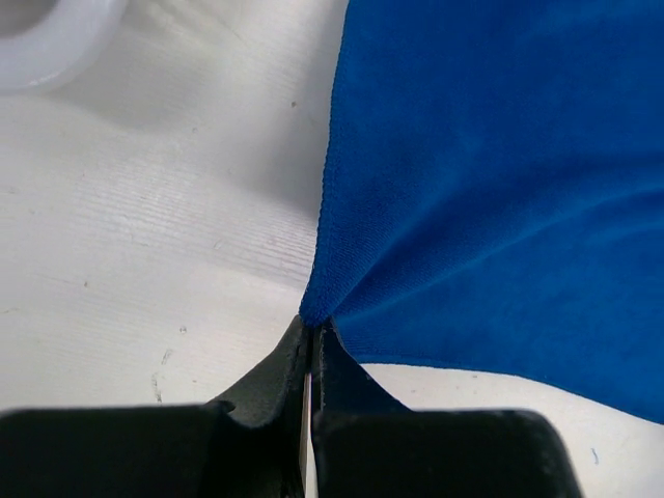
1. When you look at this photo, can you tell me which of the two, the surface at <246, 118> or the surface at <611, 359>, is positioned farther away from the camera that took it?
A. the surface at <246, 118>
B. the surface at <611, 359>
B.
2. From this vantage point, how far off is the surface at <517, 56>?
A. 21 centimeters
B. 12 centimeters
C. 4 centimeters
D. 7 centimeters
A.
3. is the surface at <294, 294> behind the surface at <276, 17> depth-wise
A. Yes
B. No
A.
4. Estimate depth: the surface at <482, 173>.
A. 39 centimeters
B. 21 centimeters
B.
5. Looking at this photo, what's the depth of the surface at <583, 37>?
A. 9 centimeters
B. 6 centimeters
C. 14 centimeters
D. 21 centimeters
D.
